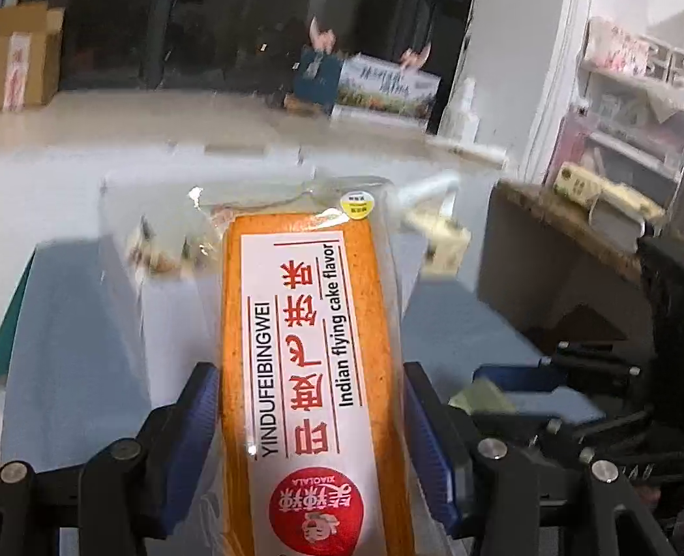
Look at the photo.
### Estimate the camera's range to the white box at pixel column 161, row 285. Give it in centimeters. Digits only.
23.3

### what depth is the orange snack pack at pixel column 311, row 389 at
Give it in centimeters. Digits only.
11.7

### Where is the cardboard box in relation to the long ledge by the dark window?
On top of the ledge

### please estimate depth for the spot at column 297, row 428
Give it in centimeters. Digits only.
11.2

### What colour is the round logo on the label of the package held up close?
The round logo is red.

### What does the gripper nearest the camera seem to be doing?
It seems to be gripping a packaged snack and holding it up above the table.

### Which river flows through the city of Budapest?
The Danube flows through Budapest.

